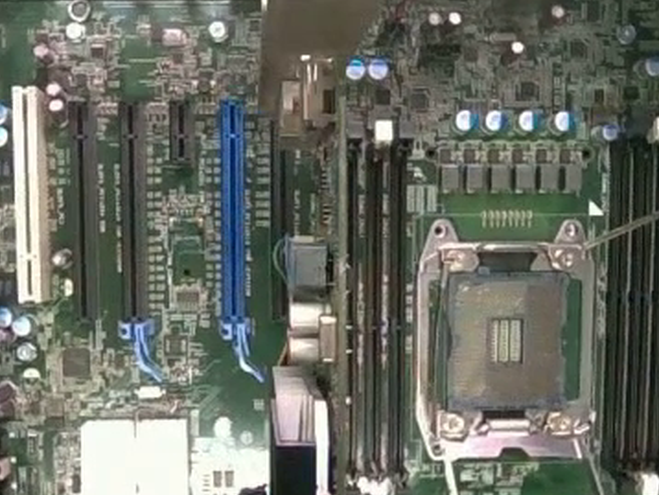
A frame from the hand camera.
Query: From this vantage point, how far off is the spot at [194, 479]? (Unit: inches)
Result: Approximately 12 inches
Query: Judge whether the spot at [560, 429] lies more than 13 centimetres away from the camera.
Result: Yes
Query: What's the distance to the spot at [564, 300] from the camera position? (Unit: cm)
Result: Approximately 31 centimetres
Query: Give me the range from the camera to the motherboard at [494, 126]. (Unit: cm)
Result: Approximately 30 centimetres
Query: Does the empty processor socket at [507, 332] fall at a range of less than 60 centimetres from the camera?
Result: Yes
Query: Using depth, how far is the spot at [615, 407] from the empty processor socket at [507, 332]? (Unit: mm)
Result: Approximately 57 millimetres
